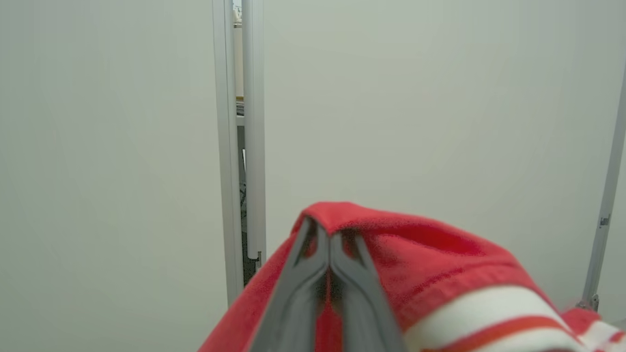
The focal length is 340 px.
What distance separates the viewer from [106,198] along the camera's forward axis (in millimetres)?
539

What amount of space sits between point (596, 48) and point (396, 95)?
0.61m

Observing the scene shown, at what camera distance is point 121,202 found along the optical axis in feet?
1.79

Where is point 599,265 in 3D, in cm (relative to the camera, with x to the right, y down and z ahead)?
(93.1, 28.7, 99.1)

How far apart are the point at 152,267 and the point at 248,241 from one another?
6.55 inches

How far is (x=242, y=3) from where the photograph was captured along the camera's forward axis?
1.831 feet

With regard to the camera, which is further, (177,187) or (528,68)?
(528,68)

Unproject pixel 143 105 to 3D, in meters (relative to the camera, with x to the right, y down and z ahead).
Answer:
(-0.264, -0.109, 0.538)

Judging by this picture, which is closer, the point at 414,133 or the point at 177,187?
the point at 177,187

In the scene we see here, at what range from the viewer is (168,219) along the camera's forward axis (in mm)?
576

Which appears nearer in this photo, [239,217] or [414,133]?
[239,217]

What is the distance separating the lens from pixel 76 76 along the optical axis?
1.645 ft

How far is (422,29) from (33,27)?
631mm

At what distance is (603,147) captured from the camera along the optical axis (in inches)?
35.26

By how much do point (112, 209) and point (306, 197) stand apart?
0.32 meters

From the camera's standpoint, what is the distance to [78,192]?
1.718ft

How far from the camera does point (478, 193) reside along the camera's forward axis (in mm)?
779
